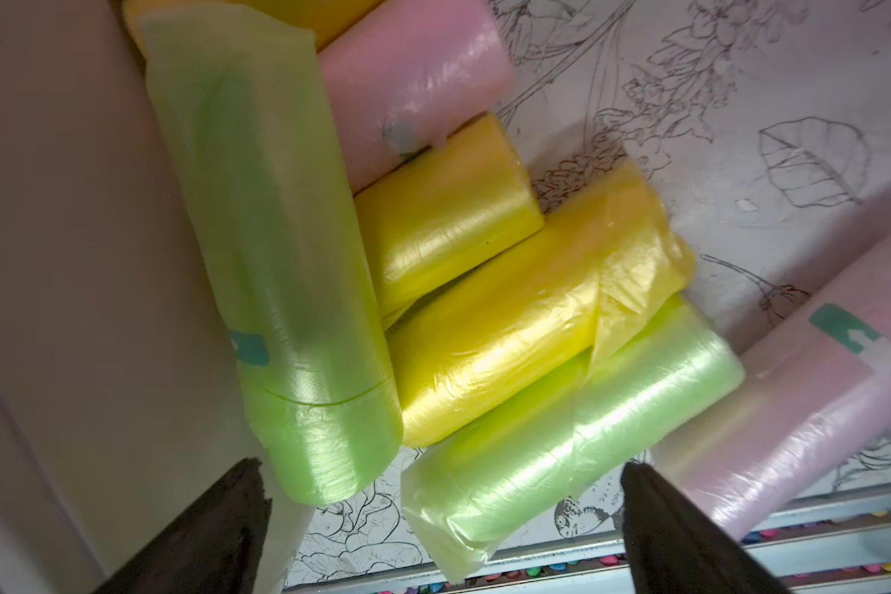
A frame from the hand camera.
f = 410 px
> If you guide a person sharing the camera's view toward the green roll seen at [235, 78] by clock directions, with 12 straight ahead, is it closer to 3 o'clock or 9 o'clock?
9 o'clock
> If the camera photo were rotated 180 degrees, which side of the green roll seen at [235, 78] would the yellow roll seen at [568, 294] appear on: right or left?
Left
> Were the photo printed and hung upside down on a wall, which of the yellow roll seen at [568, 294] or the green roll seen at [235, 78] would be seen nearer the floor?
The green roll
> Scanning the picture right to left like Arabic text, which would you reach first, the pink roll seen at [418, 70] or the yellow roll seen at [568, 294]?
The yellow roll
